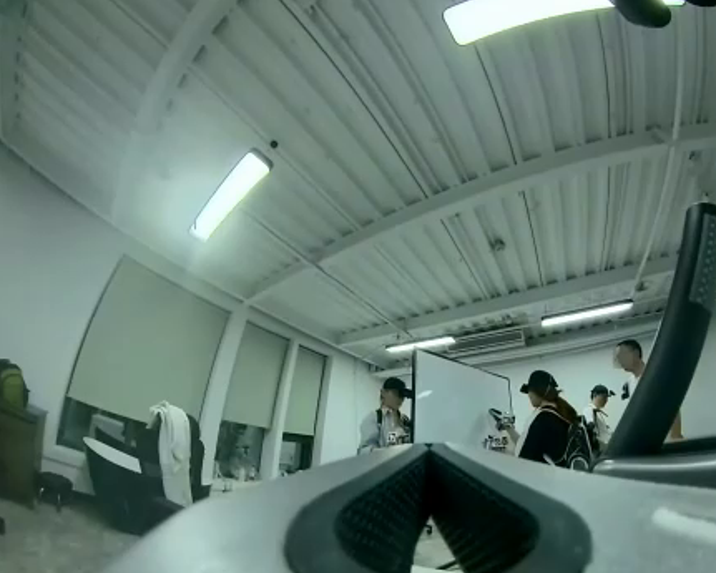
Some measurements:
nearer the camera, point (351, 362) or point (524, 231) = point (524, 231)
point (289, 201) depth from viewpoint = 2.1 metres
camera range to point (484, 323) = 3.3 metres
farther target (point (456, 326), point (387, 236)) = point (456, 326)
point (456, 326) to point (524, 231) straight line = 1.9 metres
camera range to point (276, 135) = 1.6 metres
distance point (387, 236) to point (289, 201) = 0.9 metres
